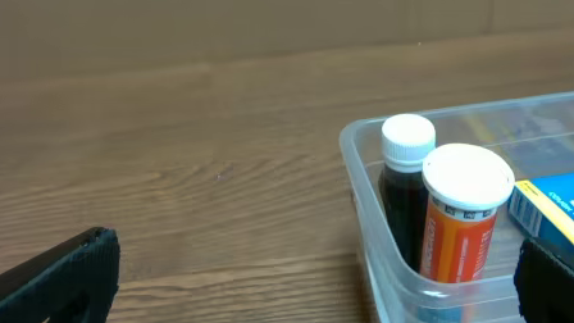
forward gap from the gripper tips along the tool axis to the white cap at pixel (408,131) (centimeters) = 12.9
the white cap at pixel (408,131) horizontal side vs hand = right
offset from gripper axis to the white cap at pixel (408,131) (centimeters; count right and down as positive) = (5.1, 4.2)
